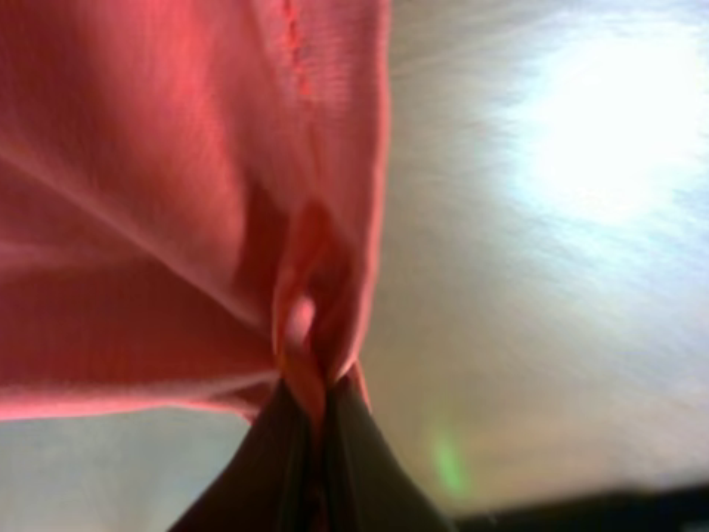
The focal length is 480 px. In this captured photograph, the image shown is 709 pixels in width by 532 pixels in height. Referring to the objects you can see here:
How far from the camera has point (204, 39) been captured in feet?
0.305

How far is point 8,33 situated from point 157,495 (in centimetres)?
19.5

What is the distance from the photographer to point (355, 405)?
80mm

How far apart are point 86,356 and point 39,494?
118 mm

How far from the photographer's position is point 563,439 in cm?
20.7

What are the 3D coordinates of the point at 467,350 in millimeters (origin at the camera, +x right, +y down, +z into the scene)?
(37, 28, 165)

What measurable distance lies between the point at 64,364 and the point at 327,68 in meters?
0.113

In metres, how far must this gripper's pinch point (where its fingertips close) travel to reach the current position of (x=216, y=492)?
0.038

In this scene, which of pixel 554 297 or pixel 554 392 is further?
pixel 554 392

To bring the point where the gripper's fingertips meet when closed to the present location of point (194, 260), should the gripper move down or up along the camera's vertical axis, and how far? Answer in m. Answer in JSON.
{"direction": "up", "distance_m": 0.036}

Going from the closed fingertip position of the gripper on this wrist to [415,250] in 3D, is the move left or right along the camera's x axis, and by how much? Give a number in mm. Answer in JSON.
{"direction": "right", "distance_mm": 25}

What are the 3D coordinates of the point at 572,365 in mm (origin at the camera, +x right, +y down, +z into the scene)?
(76, 35, 175)

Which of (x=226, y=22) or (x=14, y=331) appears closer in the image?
(x=226, y=22)

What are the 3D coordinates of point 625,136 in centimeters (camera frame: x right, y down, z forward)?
(6.4, -3.1, 11.9)

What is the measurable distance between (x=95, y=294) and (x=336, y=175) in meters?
0.074

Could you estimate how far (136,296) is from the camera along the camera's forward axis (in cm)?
12.8

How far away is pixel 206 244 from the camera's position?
118 millimetres

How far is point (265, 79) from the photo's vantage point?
0.323 ft

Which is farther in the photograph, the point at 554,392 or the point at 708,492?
the point at 708,492

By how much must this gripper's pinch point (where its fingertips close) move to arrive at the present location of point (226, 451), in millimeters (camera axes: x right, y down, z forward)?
(-44, 41, 97)

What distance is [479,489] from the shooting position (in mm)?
231

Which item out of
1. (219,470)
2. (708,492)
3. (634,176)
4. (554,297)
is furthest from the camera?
(708,492)

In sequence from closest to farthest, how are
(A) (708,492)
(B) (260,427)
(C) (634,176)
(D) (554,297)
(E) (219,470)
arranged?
(B) (260,427) → (C) (634,176) → (D) (554,297) → (E) (219,470) → (A) (708,492)

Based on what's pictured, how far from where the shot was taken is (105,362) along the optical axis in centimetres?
13.5

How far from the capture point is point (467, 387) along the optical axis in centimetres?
17.8

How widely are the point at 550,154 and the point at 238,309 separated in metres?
0.089

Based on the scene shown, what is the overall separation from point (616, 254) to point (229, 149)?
0.367ft
